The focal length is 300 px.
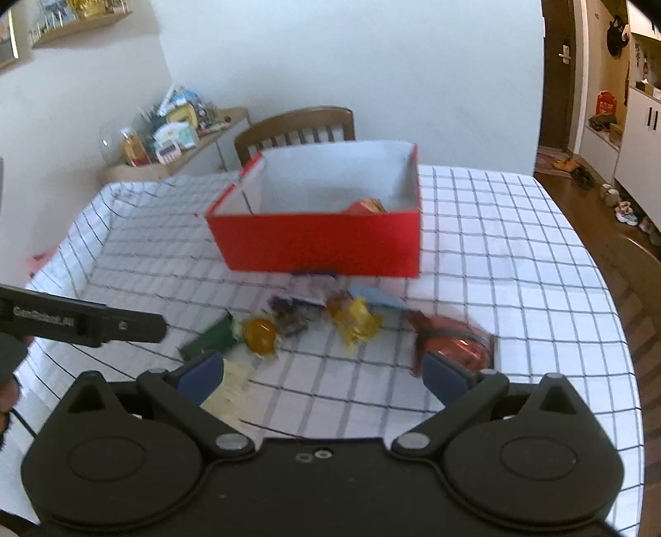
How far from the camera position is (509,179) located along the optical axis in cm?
53.6

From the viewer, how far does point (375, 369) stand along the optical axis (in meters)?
0.313

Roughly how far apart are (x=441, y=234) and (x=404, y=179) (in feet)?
0.407

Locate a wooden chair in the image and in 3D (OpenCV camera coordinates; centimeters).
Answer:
(296, 128), at (-10.5, -57.1, 104.8)

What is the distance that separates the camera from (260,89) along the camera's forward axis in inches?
44.40

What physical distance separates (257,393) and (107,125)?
106.2 cm

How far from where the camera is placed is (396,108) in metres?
1.091

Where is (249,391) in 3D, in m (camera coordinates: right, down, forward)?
(-0.081, 0.120, 0.316)

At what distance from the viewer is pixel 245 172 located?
0.475m

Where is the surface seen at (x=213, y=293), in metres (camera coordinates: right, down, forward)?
(-0.164, 0.018, 0.437)

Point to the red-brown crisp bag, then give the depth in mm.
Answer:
[459,343], 259 mm

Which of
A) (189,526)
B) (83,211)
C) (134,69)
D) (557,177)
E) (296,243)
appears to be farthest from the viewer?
(557,177)

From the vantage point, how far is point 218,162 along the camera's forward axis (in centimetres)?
104.8

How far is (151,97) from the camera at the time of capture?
3.312 feet

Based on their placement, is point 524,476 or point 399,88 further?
point 399,88

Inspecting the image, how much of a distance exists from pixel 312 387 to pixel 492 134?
1.274 meters

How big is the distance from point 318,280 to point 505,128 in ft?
3.889

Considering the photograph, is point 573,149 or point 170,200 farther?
point 573,149

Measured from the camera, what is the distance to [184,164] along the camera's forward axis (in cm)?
86.2
